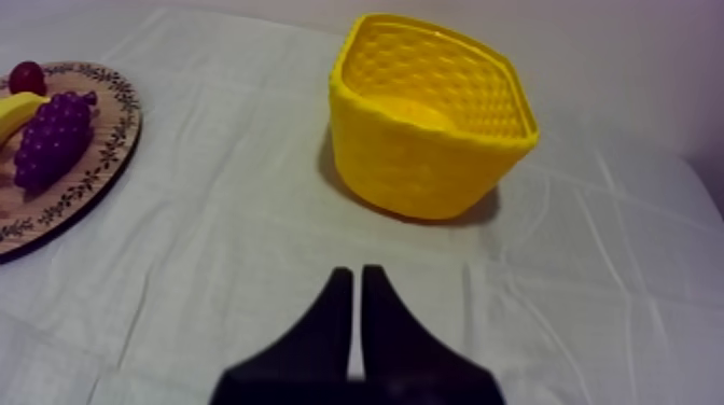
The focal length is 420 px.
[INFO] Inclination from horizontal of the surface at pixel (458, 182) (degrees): 83 degrees
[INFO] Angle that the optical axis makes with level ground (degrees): 45 degrees
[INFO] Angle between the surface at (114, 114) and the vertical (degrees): 83 degrees
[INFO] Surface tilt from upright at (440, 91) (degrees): 11 degrees
